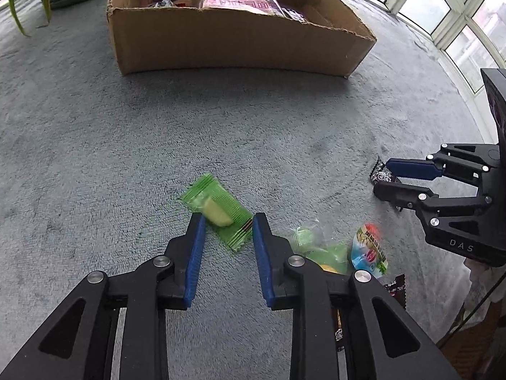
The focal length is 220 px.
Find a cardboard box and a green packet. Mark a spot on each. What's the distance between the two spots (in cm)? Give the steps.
Cardboard box: at (152, 38), depth ≈ 13.4 cm
Green packet: at (232, 221), depth ≈ 12.9 cm
Difference in the image plane ≈ 13.6 cm
Depth difference = 13.4 - 12.9 = 0.5 cm
Straight-line distance = √(difference in the image plane² + depth difference²) = √(13.6² + 0.5²) = 13.6 cm
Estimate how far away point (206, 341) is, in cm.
9.6
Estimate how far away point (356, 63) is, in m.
0.201
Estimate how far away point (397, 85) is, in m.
0.262
